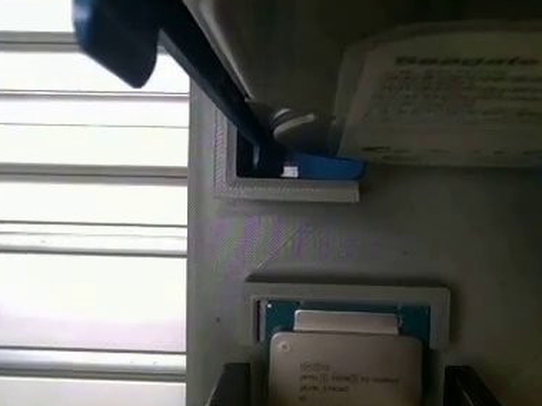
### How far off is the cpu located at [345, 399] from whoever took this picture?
15.1 cm.

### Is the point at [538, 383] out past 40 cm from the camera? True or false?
False.

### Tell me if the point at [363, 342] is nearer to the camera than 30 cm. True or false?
True.

